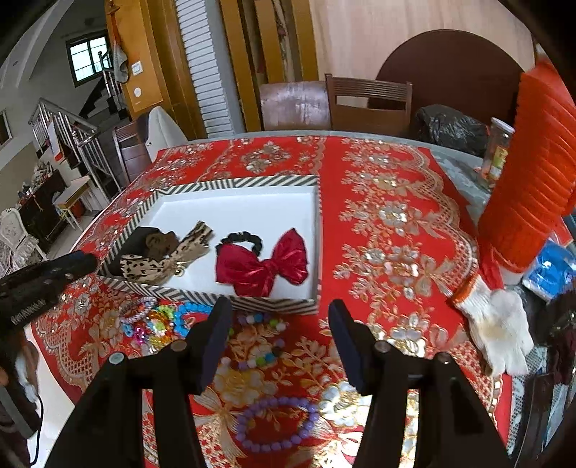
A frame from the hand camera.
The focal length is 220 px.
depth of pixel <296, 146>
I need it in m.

0.526 meters

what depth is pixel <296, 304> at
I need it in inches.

8.1 inches

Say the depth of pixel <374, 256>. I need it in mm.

266 millimeters

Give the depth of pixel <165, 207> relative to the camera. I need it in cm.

40.7 centimeters

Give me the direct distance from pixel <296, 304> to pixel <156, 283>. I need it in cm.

18.7 centimeters

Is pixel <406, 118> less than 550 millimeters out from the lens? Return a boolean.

false

